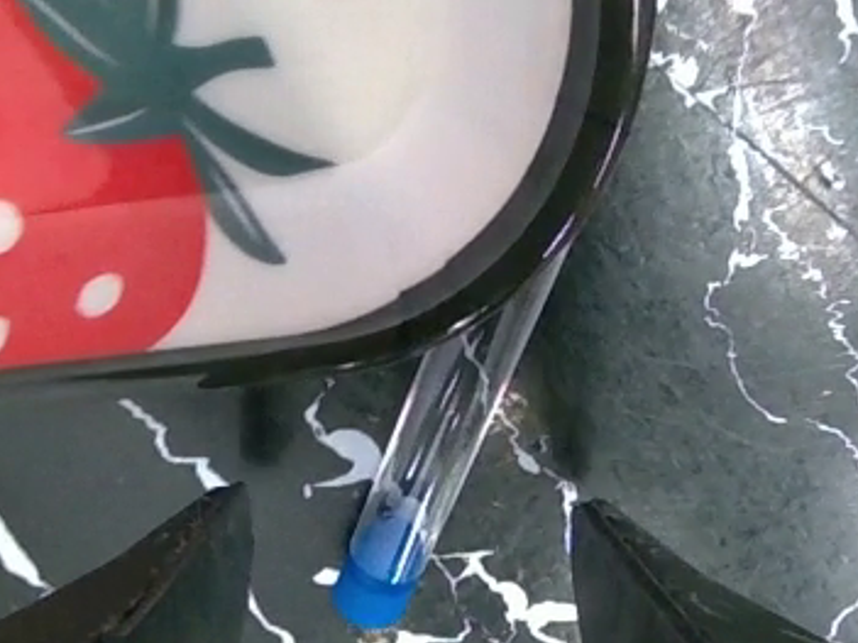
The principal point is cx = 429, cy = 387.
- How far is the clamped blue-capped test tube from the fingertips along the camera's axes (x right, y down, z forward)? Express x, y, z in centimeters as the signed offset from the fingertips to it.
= (0.7, -2.2, -0.4)
